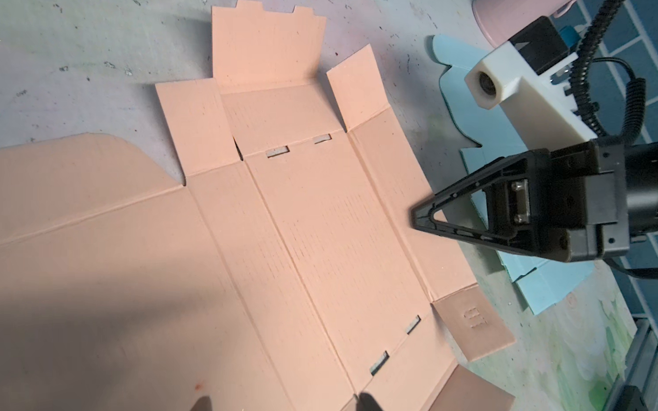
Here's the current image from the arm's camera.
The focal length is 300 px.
Query: Give the depth of the surface at x=453, y=307 relative to the camera. (in centimeters) Digits only.
Result: 24.3
Query: Is the surface at x=174, y=69 or is the surface at x=405, y=17 the farther one from the camera?
Result: surface at x=405, y=17
Query: Give the depth of the surface at x=408, y=21 relative to the camera. (in centimeters) Digits only.
Result: 40.0
Query: I want to know how far the surface at x=635, y=54 is from the camera. (in centimeters) Digits only.
Result: 59.1
